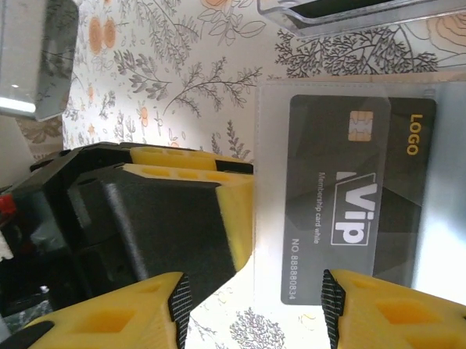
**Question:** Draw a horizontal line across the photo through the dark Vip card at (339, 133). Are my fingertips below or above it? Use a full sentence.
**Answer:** In the photo, the fingertips are below the dark Vip card at (339, 133).

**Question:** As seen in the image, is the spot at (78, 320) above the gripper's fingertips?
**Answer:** No.

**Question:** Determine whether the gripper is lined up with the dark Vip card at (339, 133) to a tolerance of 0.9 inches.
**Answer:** No.

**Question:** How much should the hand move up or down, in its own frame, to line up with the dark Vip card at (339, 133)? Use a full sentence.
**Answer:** The TCP, moving up or down in the end effector's frame to center on the dark Vip card at (339, 133), needs to go 1.5 inches up.

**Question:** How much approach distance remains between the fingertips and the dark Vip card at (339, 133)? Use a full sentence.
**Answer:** The approach-axis offset between the TCP and the dark Vip card at (339, 133) is 1.3 inches.

